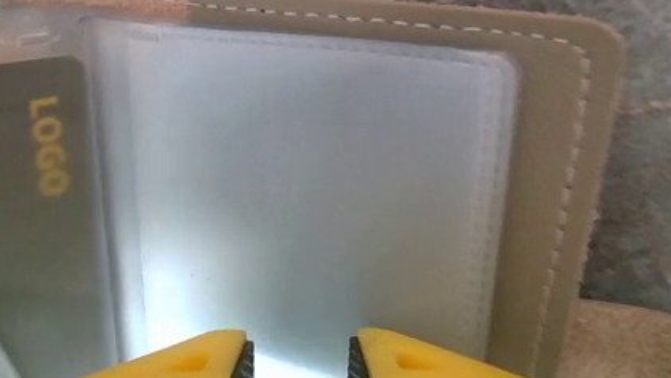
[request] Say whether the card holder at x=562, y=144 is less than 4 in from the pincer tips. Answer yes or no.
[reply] yes
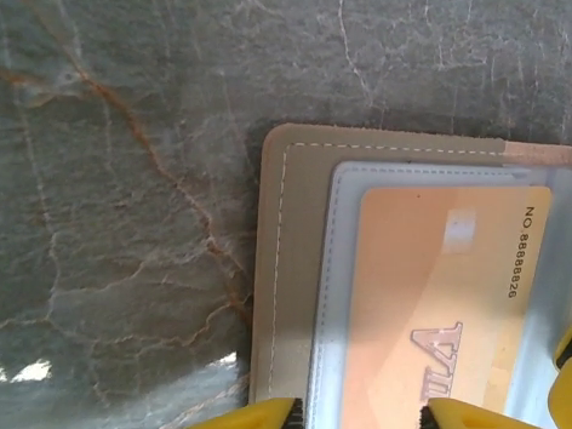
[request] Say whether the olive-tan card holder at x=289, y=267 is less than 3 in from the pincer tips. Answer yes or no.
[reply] yes
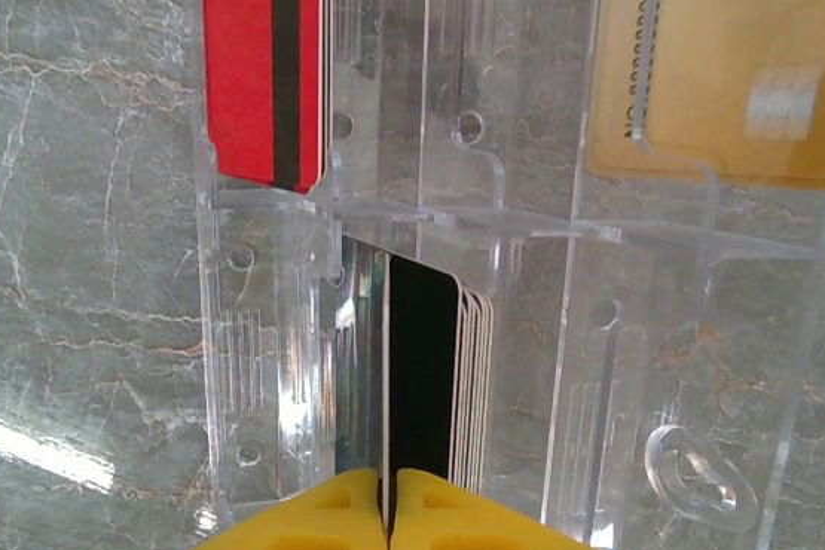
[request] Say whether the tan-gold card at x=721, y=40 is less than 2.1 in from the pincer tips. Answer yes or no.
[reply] no
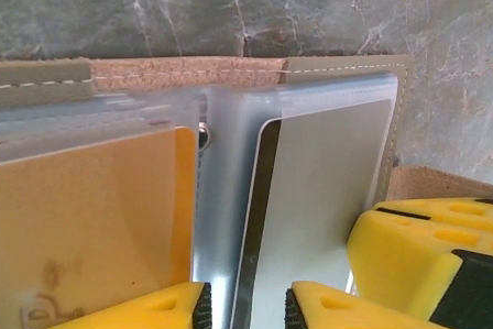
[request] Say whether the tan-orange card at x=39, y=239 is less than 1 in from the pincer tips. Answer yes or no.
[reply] no
